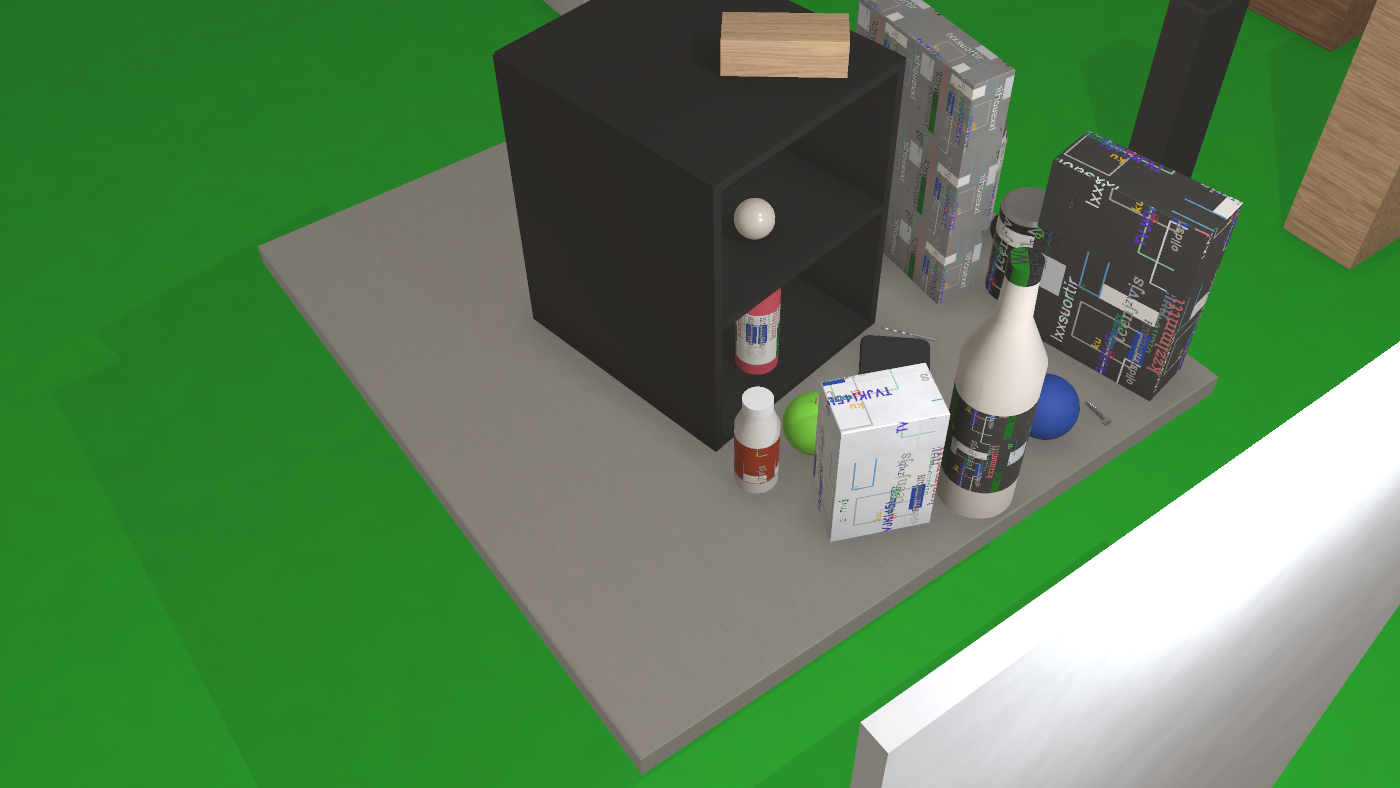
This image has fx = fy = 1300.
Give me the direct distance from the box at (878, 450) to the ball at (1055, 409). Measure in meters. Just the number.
0.23
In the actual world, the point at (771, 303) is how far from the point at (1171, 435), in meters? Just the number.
1.19
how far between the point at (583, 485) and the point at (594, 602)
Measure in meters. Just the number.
0.14
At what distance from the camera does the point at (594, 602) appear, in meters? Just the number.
1.20
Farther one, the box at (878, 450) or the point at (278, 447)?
point at (278, 447)
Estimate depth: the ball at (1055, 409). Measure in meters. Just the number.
1.27
